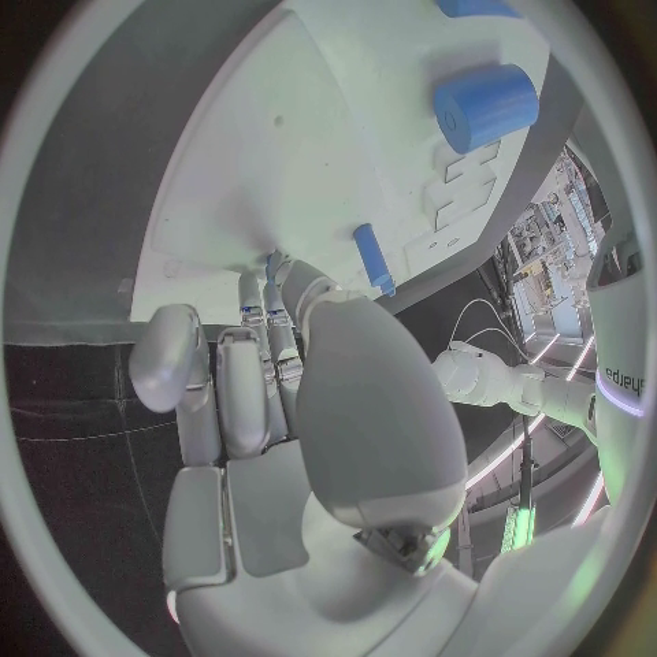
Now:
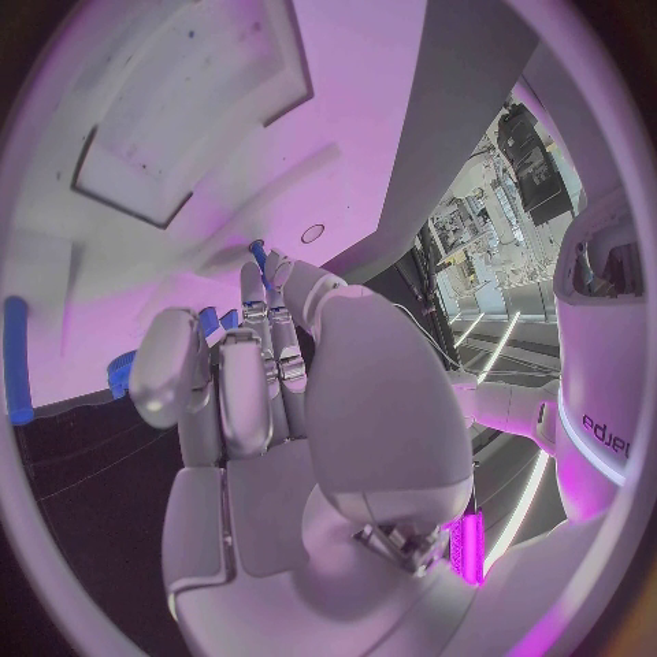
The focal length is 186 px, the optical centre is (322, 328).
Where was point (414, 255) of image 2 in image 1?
[493, 262]
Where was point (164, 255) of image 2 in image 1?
[406, 239]
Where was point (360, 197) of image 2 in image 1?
[475, 224]
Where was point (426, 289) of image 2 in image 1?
[504, 294]
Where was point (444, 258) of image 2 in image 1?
[520, 267]
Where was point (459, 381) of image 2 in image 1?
[527, 371]
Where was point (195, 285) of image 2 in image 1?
[398, 259]
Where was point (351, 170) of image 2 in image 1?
[477, 213]
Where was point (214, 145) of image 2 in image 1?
[456, 210]
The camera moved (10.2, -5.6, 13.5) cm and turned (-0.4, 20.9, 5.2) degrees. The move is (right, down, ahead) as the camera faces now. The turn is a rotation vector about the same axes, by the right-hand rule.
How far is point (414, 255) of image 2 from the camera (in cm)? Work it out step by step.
Match in image 1: (493, 262)
Lens distortion: too large to triangulate
Depth ≈ 68.8 cm
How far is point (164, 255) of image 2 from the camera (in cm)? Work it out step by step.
Match in image 1: (406, 239)
Lens distortion: too large to triangulate
Depth ≈ 7.9 cm
